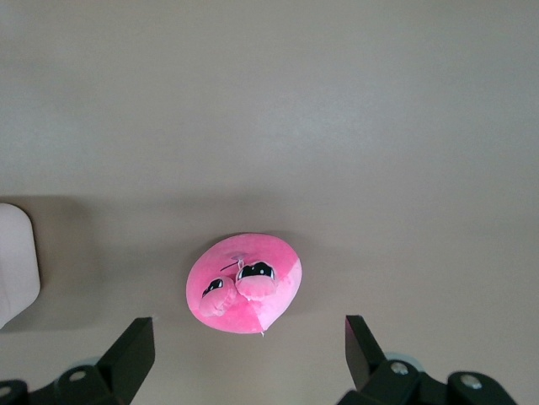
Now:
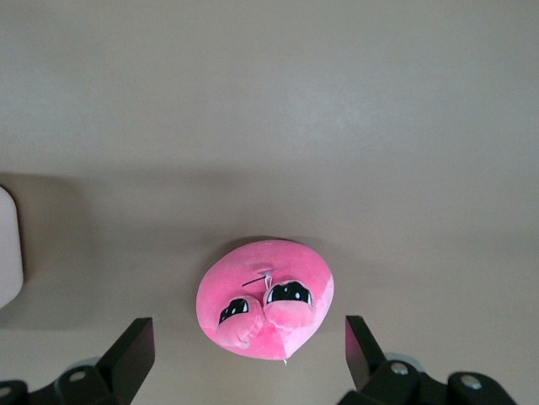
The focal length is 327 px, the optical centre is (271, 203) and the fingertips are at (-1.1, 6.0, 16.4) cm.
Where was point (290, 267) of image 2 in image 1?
[259, 253]
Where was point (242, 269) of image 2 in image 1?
[220, 258]
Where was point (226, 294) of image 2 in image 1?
[208, 278]
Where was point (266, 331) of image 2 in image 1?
[241, 305]
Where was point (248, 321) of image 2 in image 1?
[222, 294]
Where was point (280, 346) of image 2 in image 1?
[255, 318]
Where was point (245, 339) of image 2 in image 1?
[220, 307]
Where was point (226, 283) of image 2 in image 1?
[207, 269]
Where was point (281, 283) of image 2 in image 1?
[250, 264]
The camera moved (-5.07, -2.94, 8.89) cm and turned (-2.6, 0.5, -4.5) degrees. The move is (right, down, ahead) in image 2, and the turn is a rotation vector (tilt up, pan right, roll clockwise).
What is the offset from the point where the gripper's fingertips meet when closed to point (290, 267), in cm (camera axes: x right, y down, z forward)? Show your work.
In image 1: (259, 253)
Lens distortion: small
With the camera's turn undone = (259, 253) rotated by (2.6, -0.5, 4.5) degrees = (253, 237)
Disparity in x = 253 - 290 = -37 px
Pixels from centre = 253 - 271 = -18 px
Depth = (focal length · move right - pixels from centre · move ahead) / disparity = (327 · (-5.07) - (-18) · 8.89) / (-37) = (-1657.89 - (-160.02)) / (-37) = -1497.87 / (-37) = 40.5 cm
Right of the camera = (x - centre x) · depth / focal length = (290 - 271) · 40.5 / 327 = 2.4 cm
Down from the camera = (y - centre y) · depth / focal length = (267 - 203) · 40.5 / 327 = 7.9 cm
Offset = (right, down, depth) - fingertips = (2.4, 7.9, 40.5) - (-1.1, 6.0, 16.4) = (3.5, 1.9, 24.1) cm
Between the fingers? no
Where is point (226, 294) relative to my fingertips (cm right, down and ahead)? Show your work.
In image 1: (208, 278)
Lens distortion: small
With the camera's turn undone = (208, 278) rotated by (2.6, -0.5, 4.5) degrees = (201, 257)
Disparity in y = 257 - 294 = -37 px
Pixels from centre = 257 - 203 = 54 px
Depth = (focal length · move down - pixels from centre · move ahead) / disparity = (327 · (-2.94) - 54 · 8.89) / (-37) = (-961.38 - 480.06) / (-37) = -1441.44 / (-37) = 39.0 cm
Right of the camera = (x - centre x) · depth / focal length = (226 - 271) · 39.0 / 327 = -5.4 cm
Down from the camera = (y - centre y) · depth / focal length = (294 - 203) · 39.0 / 327 = 10.9 cm
Offset = (right, down, depth) - fingertips = (-5.4, 10.9, 39.0) - (-1.1, 6.0, 16.4) = (-4.3, 4.9, 22.6) cm
Between the fingers? no
